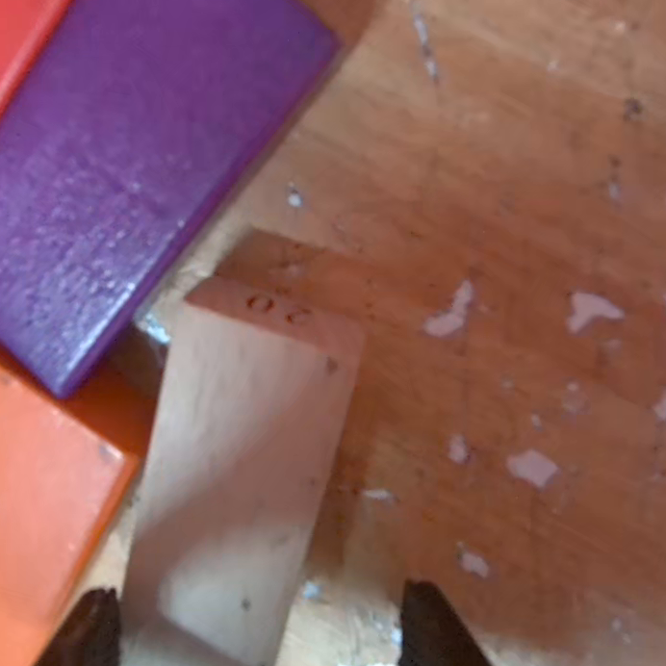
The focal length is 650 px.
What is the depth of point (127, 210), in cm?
8.5
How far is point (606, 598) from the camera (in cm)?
9.3
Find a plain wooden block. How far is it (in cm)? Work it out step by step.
Position in the image: (261, 358)
Edge pixels: (136, 529), (300, 571)
Size in the image = sqrt((300 - 136)**2 + (571 - 529)**2) = 169 px
True size ~ 2.3 cm
Distance = focal length * true size / size in the image = 650 * 2.3 / 169 = 8.8 cm
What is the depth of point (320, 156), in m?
0.091
